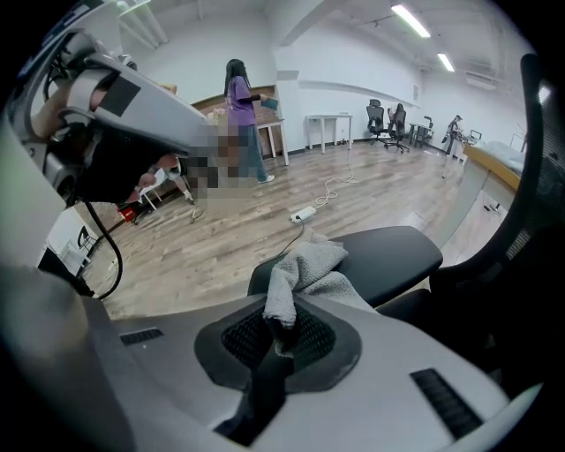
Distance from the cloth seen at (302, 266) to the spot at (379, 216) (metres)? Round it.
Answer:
1.21
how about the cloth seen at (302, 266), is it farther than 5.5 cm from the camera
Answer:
yes
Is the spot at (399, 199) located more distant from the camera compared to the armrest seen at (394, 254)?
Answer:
yes
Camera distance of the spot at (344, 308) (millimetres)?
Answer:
75
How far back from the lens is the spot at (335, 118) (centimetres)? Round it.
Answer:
242
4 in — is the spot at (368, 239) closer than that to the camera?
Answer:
no
